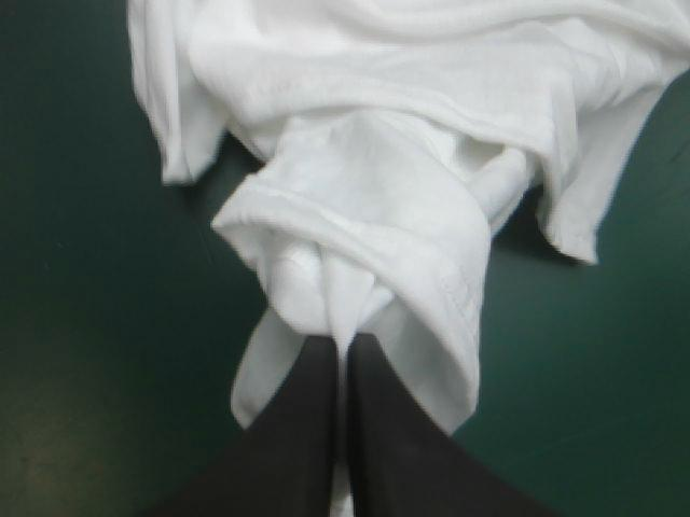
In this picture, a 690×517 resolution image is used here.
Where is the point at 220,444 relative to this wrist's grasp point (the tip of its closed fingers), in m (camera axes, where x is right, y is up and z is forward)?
(-0.069, -0.087, 0.179)

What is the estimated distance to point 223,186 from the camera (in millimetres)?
309

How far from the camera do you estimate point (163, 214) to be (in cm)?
30.4

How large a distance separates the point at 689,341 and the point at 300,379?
0.336 metres

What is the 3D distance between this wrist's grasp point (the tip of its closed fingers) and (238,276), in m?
0.196

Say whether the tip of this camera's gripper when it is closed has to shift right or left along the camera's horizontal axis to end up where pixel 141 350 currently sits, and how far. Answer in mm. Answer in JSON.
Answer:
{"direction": "left", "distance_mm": 112}

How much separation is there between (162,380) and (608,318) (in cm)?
26.8

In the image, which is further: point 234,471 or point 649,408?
point 649,408

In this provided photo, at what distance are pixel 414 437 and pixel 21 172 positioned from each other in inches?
11.58

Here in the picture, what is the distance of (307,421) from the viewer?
0.266 feet

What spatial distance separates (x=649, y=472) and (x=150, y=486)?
294mm

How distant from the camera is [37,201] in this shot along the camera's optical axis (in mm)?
296

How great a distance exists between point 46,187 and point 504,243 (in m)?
0.265

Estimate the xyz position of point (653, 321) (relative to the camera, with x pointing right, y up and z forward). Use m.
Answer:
(0.195, -0.056, 0.336)

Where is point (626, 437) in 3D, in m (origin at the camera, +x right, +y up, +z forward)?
(0.174, -0.126, 0.328)

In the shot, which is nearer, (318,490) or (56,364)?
(318,490)

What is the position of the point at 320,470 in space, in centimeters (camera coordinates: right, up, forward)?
(-0.3, -3.2, 7.1)

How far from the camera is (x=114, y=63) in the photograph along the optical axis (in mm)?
306

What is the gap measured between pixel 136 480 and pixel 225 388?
0.067 meters

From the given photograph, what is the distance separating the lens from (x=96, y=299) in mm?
297

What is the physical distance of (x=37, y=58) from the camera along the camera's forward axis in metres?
0.300

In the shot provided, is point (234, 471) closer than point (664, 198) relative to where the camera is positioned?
Yes

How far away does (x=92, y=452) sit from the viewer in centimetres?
29.1

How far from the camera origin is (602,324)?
0.332 meters

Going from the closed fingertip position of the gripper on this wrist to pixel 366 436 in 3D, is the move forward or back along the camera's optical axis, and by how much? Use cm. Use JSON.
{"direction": "back", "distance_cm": 4.1}
